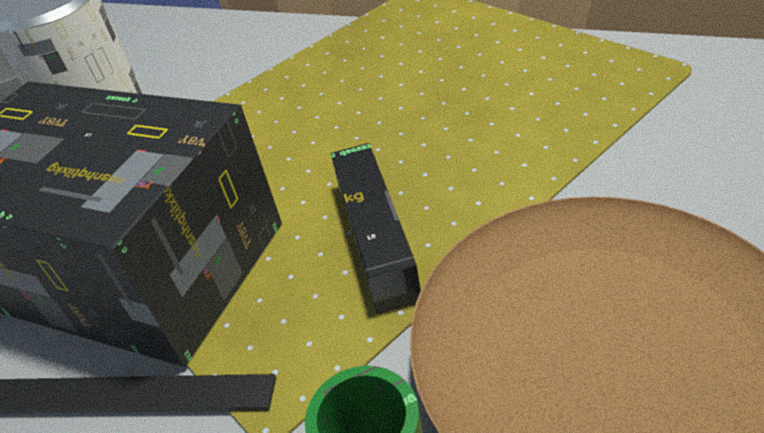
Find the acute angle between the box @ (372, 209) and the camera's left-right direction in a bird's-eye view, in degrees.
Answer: 76°
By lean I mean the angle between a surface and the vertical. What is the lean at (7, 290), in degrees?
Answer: 0°
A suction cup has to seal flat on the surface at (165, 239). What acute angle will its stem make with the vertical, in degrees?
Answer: 90°
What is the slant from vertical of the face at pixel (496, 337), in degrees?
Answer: 90°
